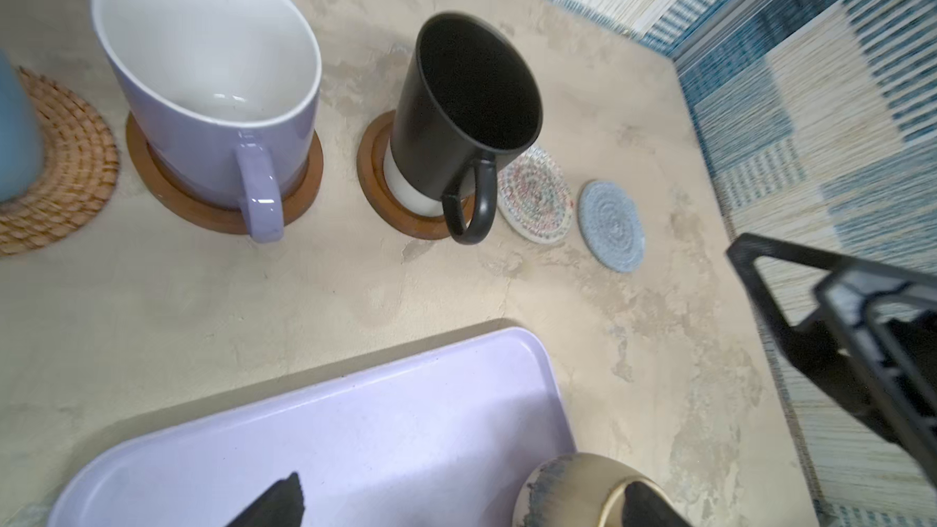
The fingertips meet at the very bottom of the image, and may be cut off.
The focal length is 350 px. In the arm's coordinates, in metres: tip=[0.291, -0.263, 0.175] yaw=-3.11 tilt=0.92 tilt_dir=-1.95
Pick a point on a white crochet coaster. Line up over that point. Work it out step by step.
White crochet coaster: pixel (539, 205)
Spot straight below the gripper: (343, 467)
Offset right in the picture ≈ 0.166 m
Offset up in the picture ≈ 0.224 m
Picture right, in the arm's axes = (cos(yaw), sin(yaw)) = (cos(-3.11), sin(-3.11)) = (-1.000, -0.032)
Picture up, in the arm's axes = (-sin(yaw), cos(yaw)) = (0.032, -1.000)
Move = offset right · picture right + offset up · picture up = 0.166 · (-1.000, -0.032) + 0.224 · (0.032, -1.000) = (-0.159, -0.229) m
Goal = tip + move = (0.291, -0.263) + (-0.159, -0.229) = (0.132, -0.492) m
Distance to move = √((-0.159)² + (-0.229)²) = 0.279 m
Lined up before the move (within 0.02 m)? 0.279 ≥ 0.02, so no
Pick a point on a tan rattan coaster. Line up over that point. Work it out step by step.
Tan rattan coaster: pixel (69, 177)
Spot straight below the gripper: (343, 467)
Offset right in the picture ≈ -0.164 m
Offset up in the picture ≈ 0.143 m
Picture right, in the arm's axes = (cos(yaw), sin(yaw)) = (cos(-3.11), sin(-3.11)) = (-1.000, -0.032)
Picture up, in the arm's axes = (-sin(yaw), cos(yaw)) = (0.032, -1.000)
Move = offset right · picture right + offset up · picture up = -0.164 · (-1.000, -0.032) + 0.143 · (0.032, -1.000) = (0.169, -0.138) m
Goal = tip + move = (0.291, -0.263) + (0.169, -0.138) = (0.460, -0.401) m
Distance to move = √(0.169² + (-0.138)²) = 0.218 m
Lined up before the move (within 0.02 m)? 0.218 ≥ 0.02, so no
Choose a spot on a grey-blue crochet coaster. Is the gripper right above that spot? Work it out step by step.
Grey-blue crochet coaster: pixel (612, 226)
Spot straight below the gripper: (343, 467)
Offset right in the picture ≈ 0.274 m
Offset up in the picture ≈ 0.230 m
Picture right, in the arm's axes = (cos(yaw), sin(yaw)) = (cos(-3.11), sin(-3.11)) = (-1.000, -0.032)
Picture up, in the arm's axes = (-sin(yaw), cos(yaw)) = (0.032, -1.000)
Move = offset right · picture right + offset up · picture up = 0.274 · (-1.000, -0.032) + 0.230 · (0.032, -1.000) = (-0.267, -0.239) m
Goal = tip + move = (0.291, -0.263) + (-0.267, -0.239) = (0.024, -0.502) m
Distance to move = √((-0.267)² + (-0.239)²) = 0.358 m
Lined up (within 0.02 m)? 0.358 ≥ 0.02, so no
